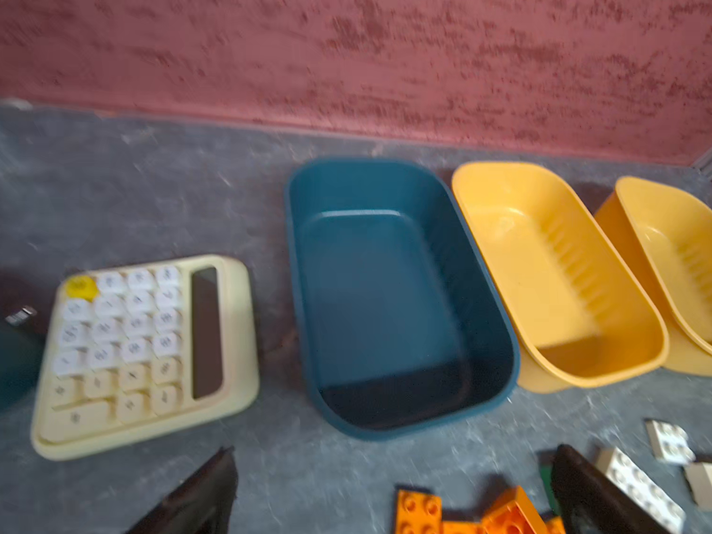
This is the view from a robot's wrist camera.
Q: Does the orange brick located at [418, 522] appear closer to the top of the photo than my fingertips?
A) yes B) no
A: B
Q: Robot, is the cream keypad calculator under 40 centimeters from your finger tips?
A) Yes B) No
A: A
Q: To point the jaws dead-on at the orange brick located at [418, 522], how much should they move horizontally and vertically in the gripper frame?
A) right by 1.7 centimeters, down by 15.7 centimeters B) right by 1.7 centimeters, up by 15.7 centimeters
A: A
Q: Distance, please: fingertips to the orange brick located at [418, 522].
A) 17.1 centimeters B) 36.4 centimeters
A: A
